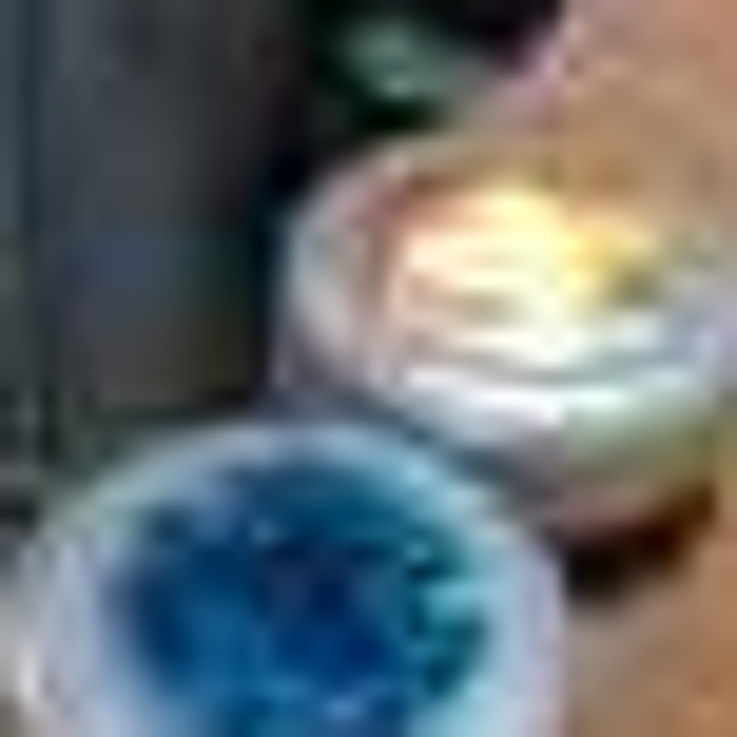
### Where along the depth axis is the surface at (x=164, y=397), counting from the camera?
around 78.3 inches

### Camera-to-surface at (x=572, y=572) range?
around 11.5 inches

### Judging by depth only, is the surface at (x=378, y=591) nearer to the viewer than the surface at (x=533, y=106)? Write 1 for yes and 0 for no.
1

